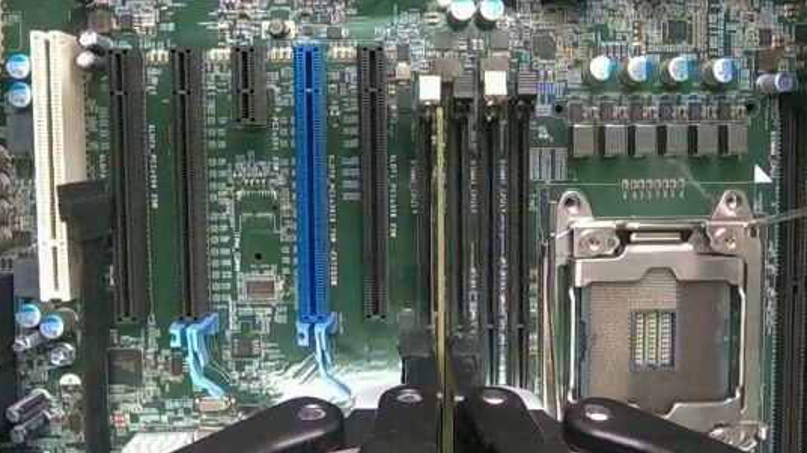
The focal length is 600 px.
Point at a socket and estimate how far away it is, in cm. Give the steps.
Pixel: (652, 325)
Opposite edges: (573, 319), (763, 317)
Size in pixels = √((763 − 573)² + (319 − 317)²) = 190 px
Actual size ≈ 6.7 cm
Depth = focal length × actual size ÷ size in pixels = 600 × 6.7 ÷ 190 = 21.2 cm
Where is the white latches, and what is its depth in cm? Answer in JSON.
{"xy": [432, 86], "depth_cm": 18.1}
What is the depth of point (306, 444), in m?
0.093
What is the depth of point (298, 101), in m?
0.190
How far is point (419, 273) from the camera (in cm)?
20.2
